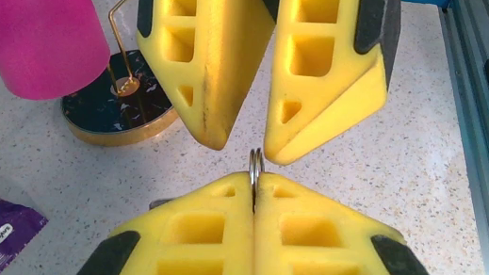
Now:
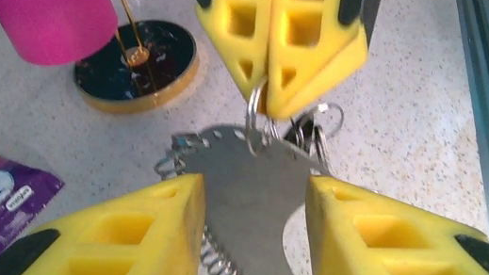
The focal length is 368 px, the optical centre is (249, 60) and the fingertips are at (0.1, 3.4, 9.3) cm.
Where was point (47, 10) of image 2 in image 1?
[36, 40]
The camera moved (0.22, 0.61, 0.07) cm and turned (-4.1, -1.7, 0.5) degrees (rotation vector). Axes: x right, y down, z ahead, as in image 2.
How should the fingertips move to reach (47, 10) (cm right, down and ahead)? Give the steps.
Match in image 1: (36, 40)
Lens distortion: small, but the shift is too small to rely on once the turn is undone
Depth ≈ 25.1 cm
Right of the camera = (x − centre x) × depth / focal length = (47 − 249) × 25.1 / 368 = -13.8 cm
Down from the camera = (y − centre y) × depth / focal length = (10 − 60) × 25.1 / 368 = -3.4 cm
From the fingertips = (right, down, depth) − fingertips = (-13.8, -3.4, 25.1) − (0.1, 3.4, 9.3) = (-13.9, -6.8, 15.8) cm
Between the fingers? no
